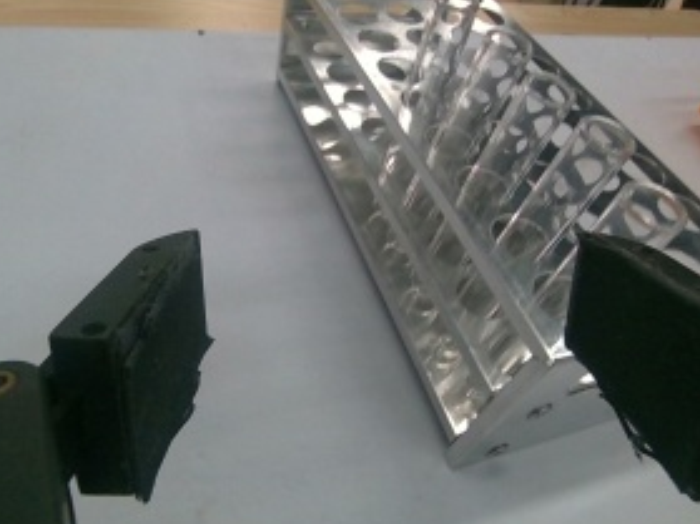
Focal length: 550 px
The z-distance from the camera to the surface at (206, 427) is 18.3 centimetres.
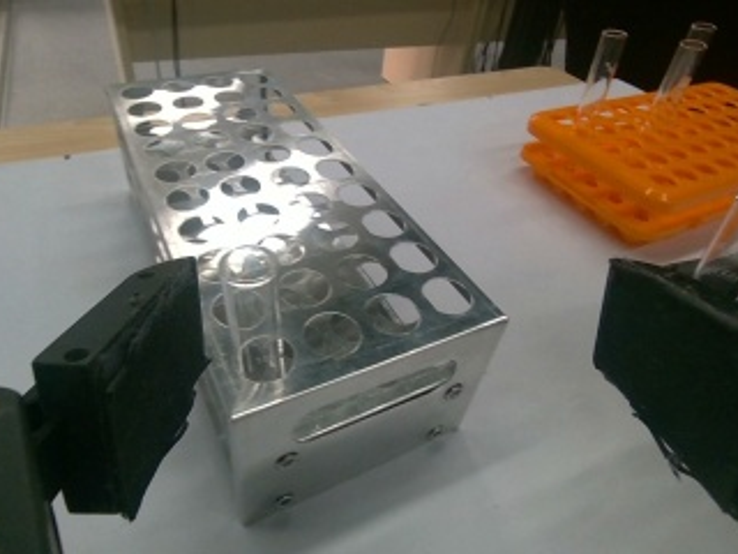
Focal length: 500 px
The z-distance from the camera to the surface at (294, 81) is 221.0 centimetres.
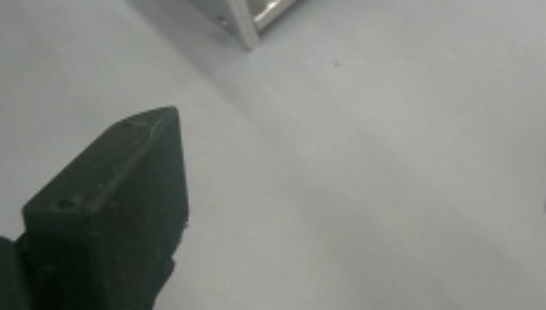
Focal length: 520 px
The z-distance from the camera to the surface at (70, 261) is 7.1 centimetres.
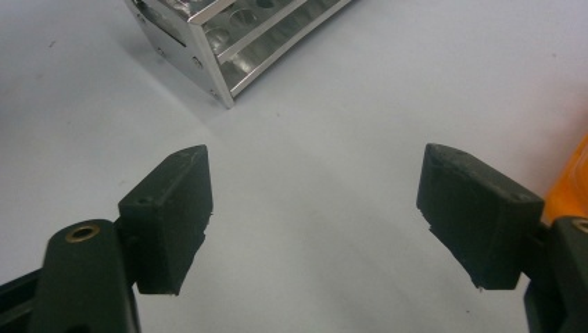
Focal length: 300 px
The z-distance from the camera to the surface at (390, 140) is 19.2 centimetres.
